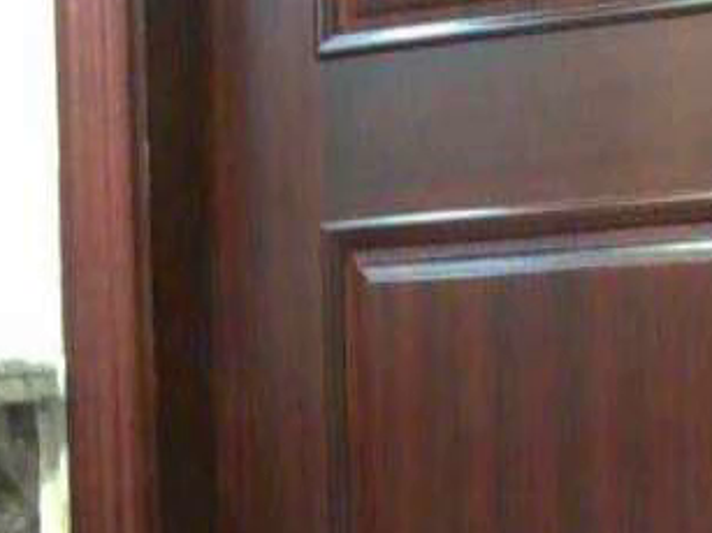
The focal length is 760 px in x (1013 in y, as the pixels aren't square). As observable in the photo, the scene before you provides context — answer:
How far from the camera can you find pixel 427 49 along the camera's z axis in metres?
0.73

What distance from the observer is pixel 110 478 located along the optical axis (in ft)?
2.29

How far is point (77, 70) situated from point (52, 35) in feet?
0.17

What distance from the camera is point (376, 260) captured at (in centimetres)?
73.6

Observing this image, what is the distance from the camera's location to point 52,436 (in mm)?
719

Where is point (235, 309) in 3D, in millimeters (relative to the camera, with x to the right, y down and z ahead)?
(-113, 33, 783)

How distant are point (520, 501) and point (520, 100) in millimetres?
280

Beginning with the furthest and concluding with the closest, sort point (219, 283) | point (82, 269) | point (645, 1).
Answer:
point (219, 283) > point (82, 269) > point (645, 1)

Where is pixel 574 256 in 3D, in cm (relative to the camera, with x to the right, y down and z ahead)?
(19.9, -0.8, 66.7)

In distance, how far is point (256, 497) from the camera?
0.77 meters

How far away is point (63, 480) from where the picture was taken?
721 millimetres

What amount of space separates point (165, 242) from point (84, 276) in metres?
0.07

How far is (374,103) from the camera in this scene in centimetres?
74.5

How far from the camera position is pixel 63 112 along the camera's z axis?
73.3 centimetres

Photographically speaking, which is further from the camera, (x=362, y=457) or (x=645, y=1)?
(x=362, y=457)

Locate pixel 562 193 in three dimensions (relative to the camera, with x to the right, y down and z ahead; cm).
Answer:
(19.0, -5.1, 67.4)

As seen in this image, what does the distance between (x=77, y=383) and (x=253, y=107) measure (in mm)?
251

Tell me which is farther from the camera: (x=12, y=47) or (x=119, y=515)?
(x=12, y=47)

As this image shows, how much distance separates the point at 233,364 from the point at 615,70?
16.75 inches

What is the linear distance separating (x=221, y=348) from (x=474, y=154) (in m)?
0.29

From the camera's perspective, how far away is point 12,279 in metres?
0.74

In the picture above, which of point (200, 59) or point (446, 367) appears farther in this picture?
point (200, 59)

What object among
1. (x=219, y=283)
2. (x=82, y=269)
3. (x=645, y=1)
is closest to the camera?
(x=645, y=1)
